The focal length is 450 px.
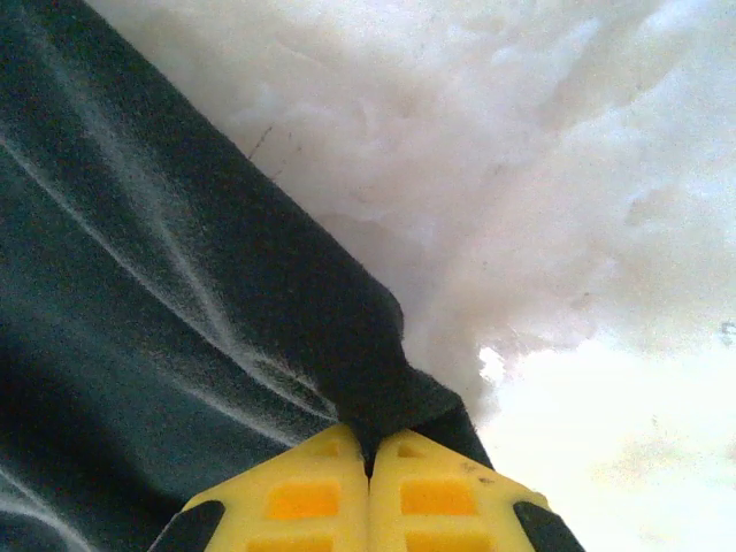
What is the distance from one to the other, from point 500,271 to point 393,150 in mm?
38

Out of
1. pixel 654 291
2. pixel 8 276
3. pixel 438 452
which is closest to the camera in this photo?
pixel 438 452

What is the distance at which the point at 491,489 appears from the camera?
66 mm

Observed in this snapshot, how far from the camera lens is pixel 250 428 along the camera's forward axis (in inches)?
4.83

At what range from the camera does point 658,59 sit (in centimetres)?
8.9

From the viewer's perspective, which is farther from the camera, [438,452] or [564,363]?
[564,363]

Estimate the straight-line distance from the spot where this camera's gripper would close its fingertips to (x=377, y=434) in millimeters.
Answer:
11

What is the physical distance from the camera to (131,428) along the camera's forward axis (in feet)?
0.441

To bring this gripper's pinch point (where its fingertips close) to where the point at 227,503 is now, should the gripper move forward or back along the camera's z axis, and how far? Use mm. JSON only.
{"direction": "back", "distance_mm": 30}

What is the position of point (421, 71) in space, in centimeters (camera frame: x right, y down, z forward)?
(1.1, -4.5, 9.6)

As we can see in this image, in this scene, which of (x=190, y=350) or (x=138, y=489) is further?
(x=138, y=489)

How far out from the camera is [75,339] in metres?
0.128

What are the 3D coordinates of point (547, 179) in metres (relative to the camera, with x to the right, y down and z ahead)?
(0.040, -0.022, 0.099)

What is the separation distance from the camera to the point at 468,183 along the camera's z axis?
0.335 ft

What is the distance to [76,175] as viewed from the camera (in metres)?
0.101

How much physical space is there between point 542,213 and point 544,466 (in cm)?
6.9

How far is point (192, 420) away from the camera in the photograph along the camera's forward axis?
0.418ft

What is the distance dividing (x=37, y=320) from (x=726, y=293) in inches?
7.00

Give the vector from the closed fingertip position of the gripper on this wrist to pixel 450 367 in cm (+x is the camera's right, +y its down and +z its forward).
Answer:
(2.1, -1.3, 2.4)

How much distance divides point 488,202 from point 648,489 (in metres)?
0.089

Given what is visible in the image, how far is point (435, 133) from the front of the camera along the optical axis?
0.100 m

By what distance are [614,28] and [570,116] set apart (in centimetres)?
1.8

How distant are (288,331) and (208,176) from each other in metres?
0.038

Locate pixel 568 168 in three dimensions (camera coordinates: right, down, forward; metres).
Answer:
(0.044, -0.025, 0.098)

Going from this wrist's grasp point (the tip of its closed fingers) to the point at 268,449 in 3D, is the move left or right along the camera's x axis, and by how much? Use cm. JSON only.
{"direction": "left", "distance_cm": 2.8}

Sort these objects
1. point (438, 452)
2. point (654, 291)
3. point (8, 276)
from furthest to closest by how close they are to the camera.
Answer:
point (8, 276) → point (654, 291) → point (438, 452)
